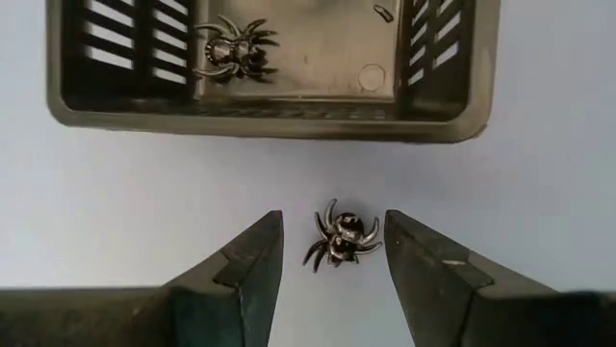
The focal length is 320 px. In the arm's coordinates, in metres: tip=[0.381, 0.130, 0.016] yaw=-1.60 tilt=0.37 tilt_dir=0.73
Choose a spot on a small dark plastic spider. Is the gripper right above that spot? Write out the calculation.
Small dark plastic spider: pixel (339, 237)
Spot straight below the gripper: (343, 216)
Error right in the picture ≈ -0.001 m
Error up in the picture ≈ -0.008 m
Picture right, in the arm's axes = (cos(yaw), sin(yaw)) = (cos(-1.60), sin(-1.60)) = (-0.029, -1.000)
Picture up, in the arm's axes = (-sin(yaw), cos(yaw)) = (1.000, -0.029)
Move = error right × picture right + error up × picture up = -0.001 × (-0.029, -1.000) + (-0.008) × (1.000, -0.029) = (-0.008, 0.001) m
Goal = tip + move = (0.381, 0.130) + (-0.008, 0.001) = (0.373, 0.131) m
Distance to move = √((-0.008)² + 0.001²) = 0.008 m
Lined up (within 0.02 m)? 0.008 < 0.02, so yes
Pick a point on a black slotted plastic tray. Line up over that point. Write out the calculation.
Black slotted plastic tray: pixel (269, 121)
Spot straight below the gripper: (343, 216)
Error right in the picture ≈ -0.011 m
Error up in the picture ≈ 0.034 m
Picture right, in the arm's axes = (cos(yaw), sin(yaw)) = (cos(-1.60), sin(-1.60)) = (-0.029, -1.000)
Picture up, in the arm's axes = (-sin(yaw), cos(yaw)) = (1.000, -0.029)
Move = error right × picture right + error up × picture up = -0.011 × (-0.029, -1.000) + 0.034 × (1.000, -0.029) = (0.034, 0.010) m
Goal = tip + move = (0.381, 0.130) + (0.034, 0.010) = (0.415, 0.140) m
Distance to move = √(0.034² + 0.010²) = 0.035 m
Lined up already (within 0.02 m)? 0.035 ≥ 0.02, so no
